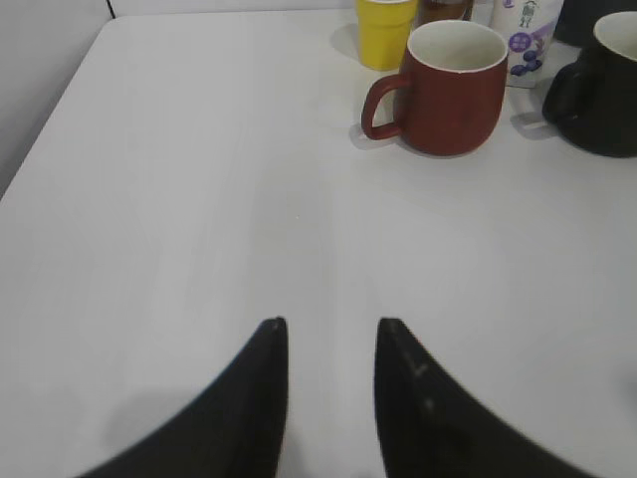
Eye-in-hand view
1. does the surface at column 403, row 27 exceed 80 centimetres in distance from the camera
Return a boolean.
False
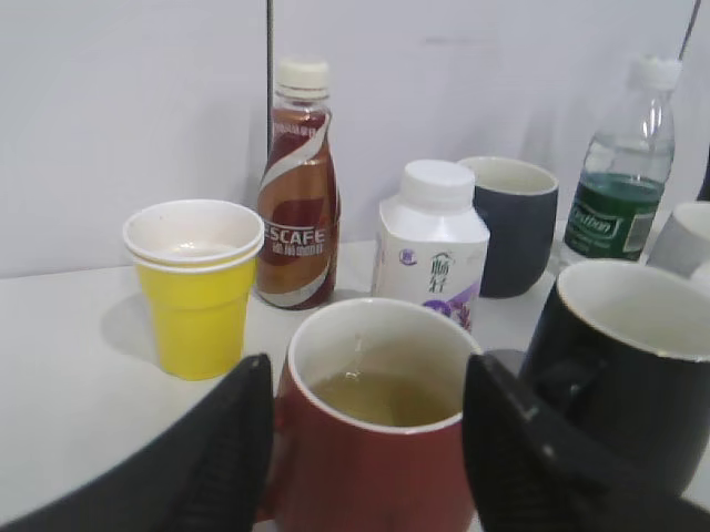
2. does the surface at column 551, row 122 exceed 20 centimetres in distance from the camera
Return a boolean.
True
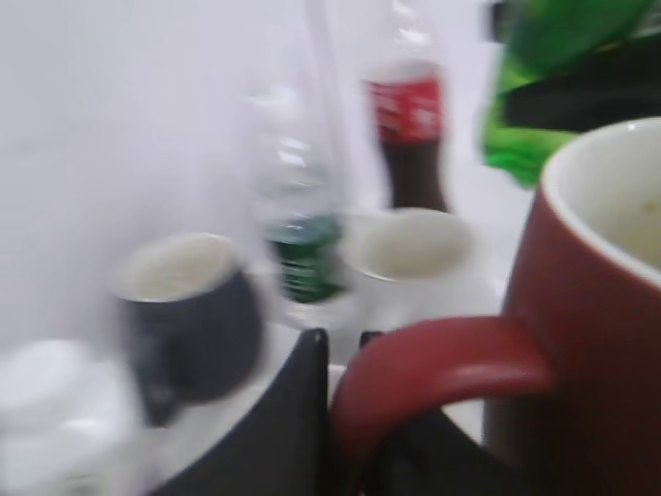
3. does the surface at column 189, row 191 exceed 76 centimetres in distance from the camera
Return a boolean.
False
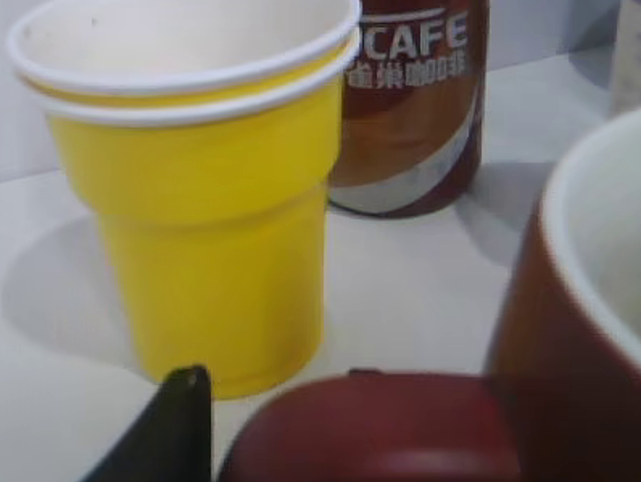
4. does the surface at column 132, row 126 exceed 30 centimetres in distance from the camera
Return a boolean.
False
